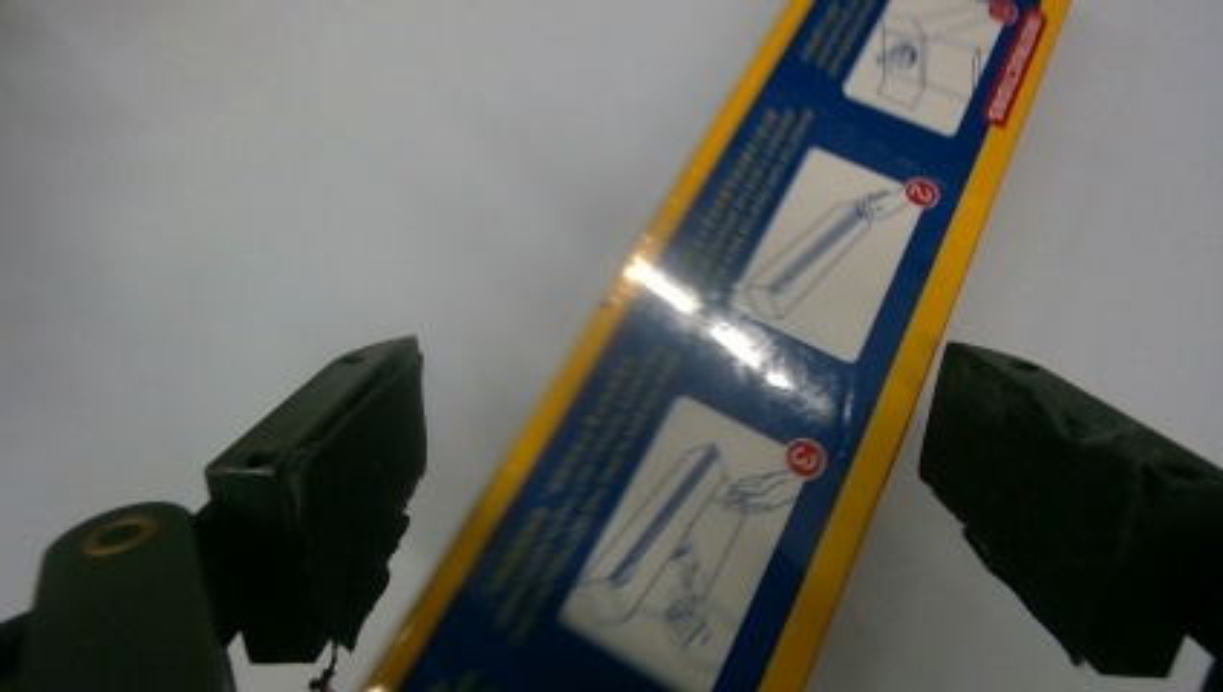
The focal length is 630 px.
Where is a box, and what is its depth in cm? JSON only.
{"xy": [751, 376], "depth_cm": 10.1}
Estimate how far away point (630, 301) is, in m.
0.106
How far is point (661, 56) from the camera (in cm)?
19.8
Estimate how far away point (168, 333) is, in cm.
16.3
